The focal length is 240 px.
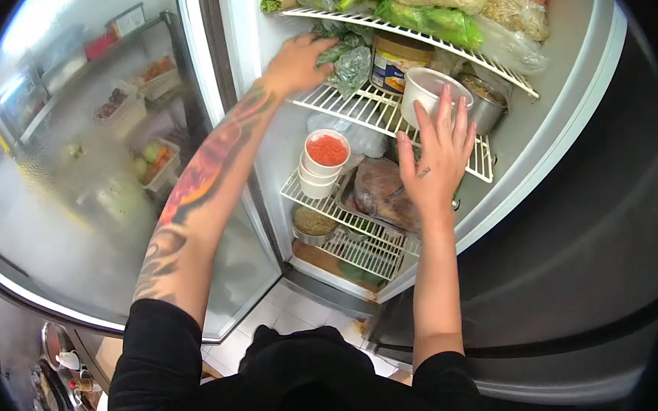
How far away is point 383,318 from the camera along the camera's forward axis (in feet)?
4.305

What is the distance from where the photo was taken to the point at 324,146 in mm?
556

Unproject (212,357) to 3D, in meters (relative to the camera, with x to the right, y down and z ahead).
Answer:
(-0.741, 0.979, 1.151)

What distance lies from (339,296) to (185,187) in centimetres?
114.8

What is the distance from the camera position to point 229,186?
0.934 feet

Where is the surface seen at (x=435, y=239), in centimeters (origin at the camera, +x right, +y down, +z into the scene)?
(16.5, 5.2, 33.8)

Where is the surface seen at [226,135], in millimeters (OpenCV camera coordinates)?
(-132, -92, 278)

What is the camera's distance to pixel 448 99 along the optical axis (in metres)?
0.280

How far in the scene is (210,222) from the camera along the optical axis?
0.264m

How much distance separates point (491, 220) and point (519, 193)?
85 mm

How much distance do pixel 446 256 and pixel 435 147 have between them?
0.171 m

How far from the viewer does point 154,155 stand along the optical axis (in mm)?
1162

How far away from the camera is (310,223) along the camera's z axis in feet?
2.773

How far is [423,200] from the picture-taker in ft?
1.077

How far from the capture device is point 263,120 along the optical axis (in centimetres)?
30.5
